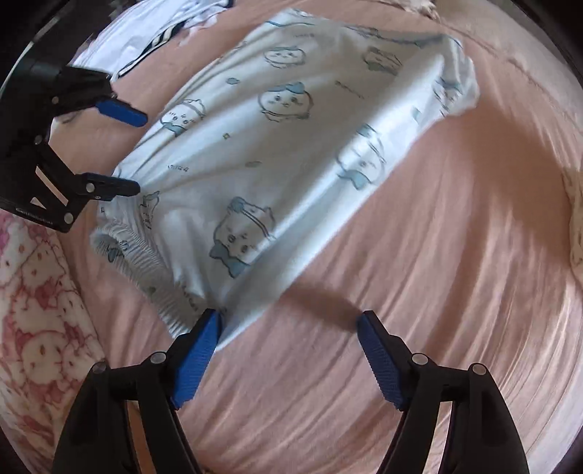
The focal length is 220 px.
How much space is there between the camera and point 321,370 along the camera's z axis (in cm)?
8.7

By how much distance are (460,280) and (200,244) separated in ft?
0.43

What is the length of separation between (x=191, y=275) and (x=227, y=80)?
0.450 feet

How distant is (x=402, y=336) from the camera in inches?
3.34

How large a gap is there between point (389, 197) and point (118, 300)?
16.6cm

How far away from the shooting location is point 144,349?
0.336 ft

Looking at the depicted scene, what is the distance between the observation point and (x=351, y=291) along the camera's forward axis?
0.299ft

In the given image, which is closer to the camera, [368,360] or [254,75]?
[368,360]

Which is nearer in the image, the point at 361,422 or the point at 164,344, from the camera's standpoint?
the point at 361,422

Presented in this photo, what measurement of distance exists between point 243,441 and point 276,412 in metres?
0.03

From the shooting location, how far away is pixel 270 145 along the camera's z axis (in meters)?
0.12

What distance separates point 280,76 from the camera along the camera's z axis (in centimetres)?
12.0

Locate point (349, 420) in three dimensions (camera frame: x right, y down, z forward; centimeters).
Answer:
(2.7, 7.8, 8.1)

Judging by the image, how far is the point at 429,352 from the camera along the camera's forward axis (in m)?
0.08

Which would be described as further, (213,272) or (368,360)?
(213,272)

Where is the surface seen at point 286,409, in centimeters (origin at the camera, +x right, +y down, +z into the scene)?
(-0.2, 7.3, 8.6)

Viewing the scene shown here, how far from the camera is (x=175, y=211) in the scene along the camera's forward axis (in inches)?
4.47

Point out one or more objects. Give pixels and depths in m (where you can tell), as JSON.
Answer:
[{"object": "pink-and-white patterned blanket", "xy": [39, 310]}, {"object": "trousers", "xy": [291, 145], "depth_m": 0.112}]
